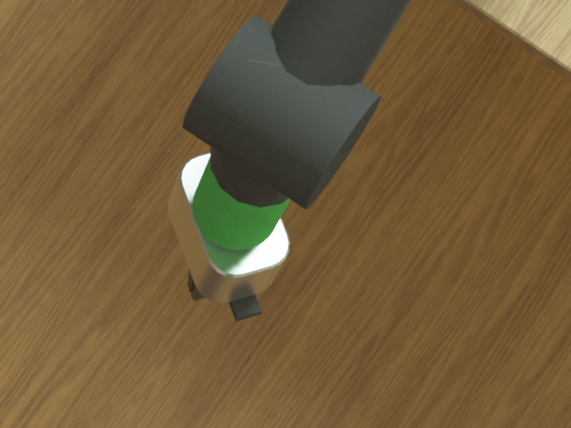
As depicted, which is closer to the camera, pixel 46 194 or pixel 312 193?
pixel 312 193

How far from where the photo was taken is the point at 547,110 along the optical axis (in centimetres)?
249.1

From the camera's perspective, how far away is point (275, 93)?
3.652 ft

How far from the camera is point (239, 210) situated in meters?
1.215

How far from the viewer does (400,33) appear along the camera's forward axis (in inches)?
98.65

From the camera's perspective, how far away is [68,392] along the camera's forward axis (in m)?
2.438

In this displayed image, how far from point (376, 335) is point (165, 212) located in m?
0.291

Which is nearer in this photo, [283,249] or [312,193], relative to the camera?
[312,193]

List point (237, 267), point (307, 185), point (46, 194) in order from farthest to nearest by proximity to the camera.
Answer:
1. point (46, 194)
2. point (237, 267)
3. point (307, 185)

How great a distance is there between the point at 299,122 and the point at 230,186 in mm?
97

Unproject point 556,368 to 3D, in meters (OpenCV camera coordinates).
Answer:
(0.320, 0.183, 2.444)

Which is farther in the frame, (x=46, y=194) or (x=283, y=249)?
(x=46, y=194)

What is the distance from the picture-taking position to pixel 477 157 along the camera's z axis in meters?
2.482

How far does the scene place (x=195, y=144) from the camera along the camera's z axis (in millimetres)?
2484

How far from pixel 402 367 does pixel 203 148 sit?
1.164 feet

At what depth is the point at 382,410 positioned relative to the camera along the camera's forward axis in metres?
2.435

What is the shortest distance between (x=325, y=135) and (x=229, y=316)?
135.5 centimetres

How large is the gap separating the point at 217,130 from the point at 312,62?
64 millimetres

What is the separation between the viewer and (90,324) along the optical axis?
96.46 inches

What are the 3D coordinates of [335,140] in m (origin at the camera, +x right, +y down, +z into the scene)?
(0.027, -0.039, 1.109)

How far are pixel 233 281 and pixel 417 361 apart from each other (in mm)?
1190

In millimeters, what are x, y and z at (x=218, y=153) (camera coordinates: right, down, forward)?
(-38, -35, 1182)

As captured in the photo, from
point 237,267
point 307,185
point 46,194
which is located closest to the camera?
point 307,185
